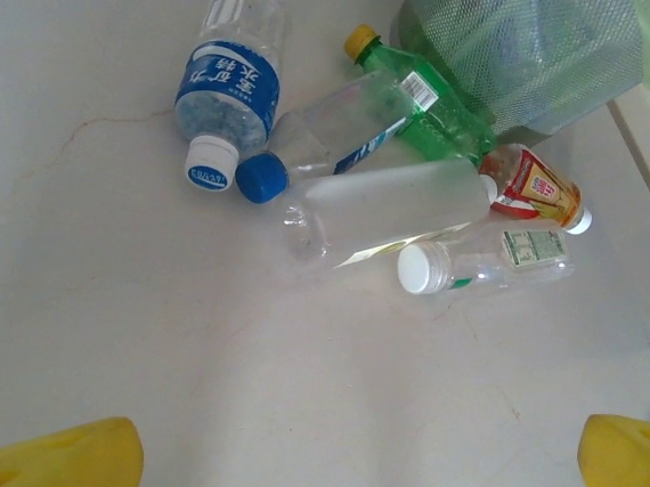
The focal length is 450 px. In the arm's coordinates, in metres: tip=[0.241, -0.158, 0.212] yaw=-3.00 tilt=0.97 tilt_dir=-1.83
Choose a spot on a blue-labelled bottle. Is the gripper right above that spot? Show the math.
Blue-labelled bottle: pixel (228, 94)
Spot straight below the gripper: (188, 460)
Gap right in the image ≈ -0.015 m (measured in the arm's xy plane; from this camera angle, the point appears right of the landing spot)
Gap up in the image ≈ 0.205 m
Image right, in the arm's axes = (cos(yaw), sin(yaw)) = (cos(-3.00), sin(-3.00)) = (-0.990, -0.141)
Image up, in the arm's axes = (-sin(yaw), cos(yaw)) = (0.141, -0.990)
Move = gap right × image right + gap up × image up = -0.015 × (-0.990, -0.141) + 0.205 × (0.141, -0.990) = (0.044, -0.201) m
New position = tip + move = (0.241, -0.158) + (0.044, -0.201) = (0.285, -0.359) m
Distance to move = √(0.044² + (-0.201)²) = 0.206 m
Lined up (within 0.02 m)? 0.206 ≥ 0.02, so no
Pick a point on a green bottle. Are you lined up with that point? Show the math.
Green bottle: pixel (444, 131)
Spot straight below the gripper: (188, 460)
Gap right in the image ≈ 0.171 m
Gap up in the image ≈ 0.266 m
Image right, in the arm's axes = (cos(yaw), sin(yaw)) = (cos(-3.00), sin(-3.00)) = (-0.990, -0.141)
Image up, in the arm's axes = (-sin(yaw), cos(yaw)) = (0.141, -0.990)
Move = gap right × image right + gap up × image up = 0.171 × (-0.990, -0.141) + 0.266 × (0.141, -0.990) = (-0.132, -0.287) m
New position = tip + move = (0.241, -0.158) + (-0.132, -0.287) = (0.109, -0.445) m
Distance to move = √((-0.132)² + (-0.287)²) = 0.316 m
Lined up (within 0.02 m)? 0.316 ≥ 0.02, so no
